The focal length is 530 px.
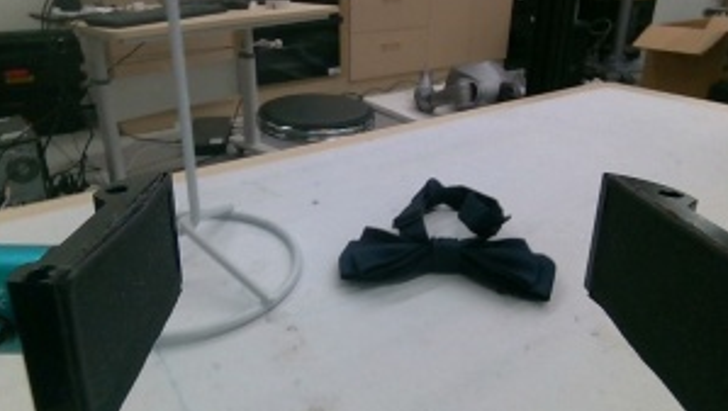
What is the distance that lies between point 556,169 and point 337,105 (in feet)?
3.48

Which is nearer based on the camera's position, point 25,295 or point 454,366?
point 25,295

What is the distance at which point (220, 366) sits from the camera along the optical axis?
23.1cm

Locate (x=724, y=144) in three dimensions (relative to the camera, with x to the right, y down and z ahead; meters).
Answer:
(0.342, -0.059, 0.520)

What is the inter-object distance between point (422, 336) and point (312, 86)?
3065mm

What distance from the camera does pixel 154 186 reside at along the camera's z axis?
0.291 ft

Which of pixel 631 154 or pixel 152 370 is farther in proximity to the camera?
pixel 631 154

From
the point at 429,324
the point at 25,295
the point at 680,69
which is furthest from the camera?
the point at 680,69

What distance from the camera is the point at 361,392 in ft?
0.73

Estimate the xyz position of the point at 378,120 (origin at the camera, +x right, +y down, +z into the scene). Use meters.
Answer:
(0.075, -0.469, 2.878)

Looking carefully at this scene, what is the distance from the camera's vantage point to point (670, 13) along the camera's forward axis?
14.855 ft

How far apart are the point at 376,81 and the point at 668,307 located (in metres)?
3.38

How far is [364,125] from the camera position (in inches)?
54.27

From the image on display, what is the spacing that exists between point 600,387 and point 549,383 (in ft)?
0.07

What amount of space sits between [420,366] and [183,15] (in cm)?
148.7

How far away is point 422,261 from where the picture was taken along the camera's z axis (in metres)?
0.30

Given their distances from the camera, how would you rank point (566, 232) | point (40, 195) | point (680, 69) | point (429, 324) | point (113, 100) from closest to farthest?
point (429, 324), point (566, 232), point (40, 195), point (113, 100), point (680, 69)

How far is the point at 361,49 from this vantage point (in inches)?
126.49

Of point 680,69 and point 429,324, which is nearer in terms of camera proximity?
point 429,324

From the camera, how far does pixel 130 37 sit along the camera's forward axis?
1244 mm

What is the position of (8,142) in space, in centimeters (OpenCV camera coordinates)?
(-98.3, -17.4, 137.8)

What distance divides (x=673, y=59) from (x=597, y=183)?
2193 mm

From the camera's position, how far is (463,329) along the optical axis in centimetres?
26.1
